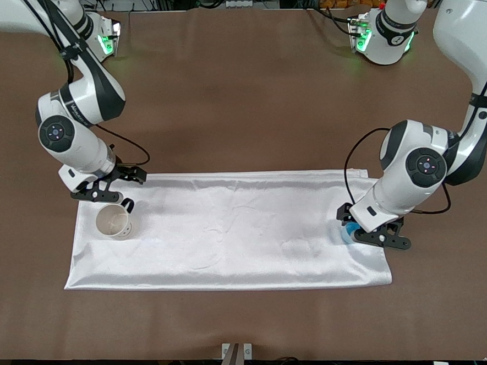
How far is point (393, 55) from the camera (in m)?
1.222
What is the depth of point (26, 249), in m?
1.065
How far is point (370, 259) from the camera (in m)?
1.012
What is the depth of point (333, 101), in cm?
120.7
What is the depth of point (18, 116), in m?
1.211
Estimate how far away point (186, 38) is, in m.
1.297
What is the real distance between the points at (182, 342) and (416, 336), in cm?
61.9
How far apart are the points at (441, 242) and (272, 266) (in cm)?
49.1
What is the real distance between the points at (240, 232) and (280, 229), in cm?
11.8
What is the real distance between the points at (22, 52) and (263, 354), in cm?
129.0
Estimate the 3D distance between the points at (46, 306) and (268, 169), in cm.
74.5
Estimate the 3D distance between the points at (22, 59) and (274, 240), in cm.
108.4
